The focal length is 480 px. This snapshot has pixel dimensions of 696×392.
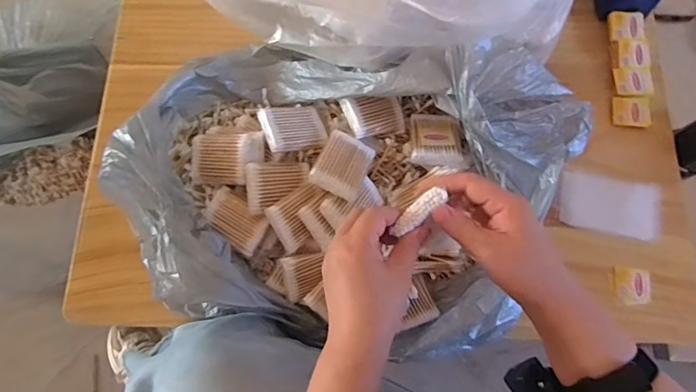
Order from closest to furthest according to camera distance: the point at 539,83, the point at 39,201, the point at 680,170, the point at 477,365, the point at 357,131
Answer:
1. the point at 539,83
2. the point at 357,131
3. the point at 680,170
4. the point at 39,201
5. the point at 477,365

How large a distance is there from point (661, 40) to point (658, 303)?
485 mm

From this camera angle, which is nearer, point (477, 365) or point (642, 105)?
point (642, 105)

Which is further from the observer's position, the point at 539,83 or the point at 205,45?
the point at 205,45

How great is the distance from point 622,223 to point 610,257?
0.048 metres

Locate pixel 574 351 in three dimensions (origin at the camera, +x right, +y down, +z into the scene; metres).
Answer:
(0.183, 0.126, 0.386)

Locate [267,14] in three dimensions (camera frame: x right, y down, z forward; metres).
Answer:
(-0.087, -0.197, 0.517)

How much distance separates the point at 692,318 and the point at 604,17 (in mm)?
435

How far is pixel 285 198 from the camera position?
54.2 cm

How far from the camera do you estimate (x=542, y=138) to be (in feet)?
1.728

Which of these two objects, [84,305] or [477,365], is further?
[477,365]

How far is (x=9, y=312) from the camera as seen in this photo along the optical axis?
1.075m

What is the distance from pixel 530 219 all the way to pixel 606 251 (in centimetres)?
28.4

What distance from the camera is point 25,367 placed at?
1.086m

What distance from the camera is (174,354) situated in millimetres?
460

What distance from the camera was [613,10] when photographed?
2.308ft

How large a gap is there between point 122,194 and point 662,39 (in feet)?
2.896

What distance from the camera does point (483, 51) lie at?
47.9 cm

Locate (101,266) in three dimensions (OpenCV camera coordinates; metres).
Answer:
(-0.316, 0.091, 0.613)

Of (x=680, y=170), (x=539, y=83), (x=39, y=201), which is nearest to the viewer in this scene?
(x=539, y=83)

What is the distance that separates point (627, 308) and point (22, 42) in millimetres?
1263

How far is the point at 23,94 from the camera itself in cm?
86.3

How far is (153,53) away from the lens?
68.4 cm
